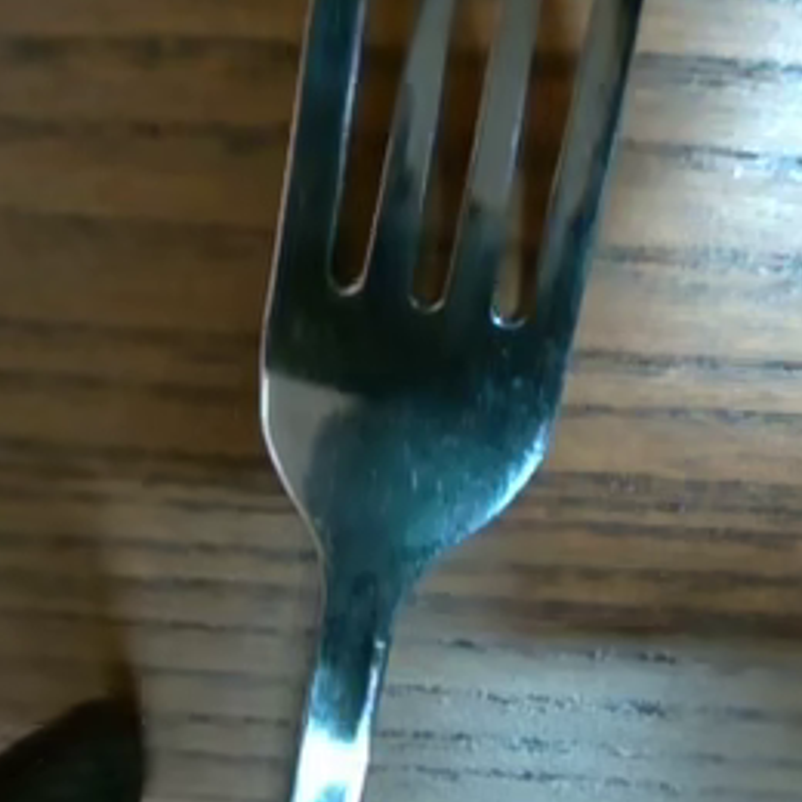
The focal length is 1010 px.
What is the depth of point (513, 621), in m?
0.091
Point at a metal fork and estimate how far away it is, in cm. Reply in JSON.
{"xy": [414, 365], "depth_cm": 8.1}
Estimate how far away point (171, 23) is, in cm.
7.5
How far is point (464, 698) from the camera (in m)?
0.094
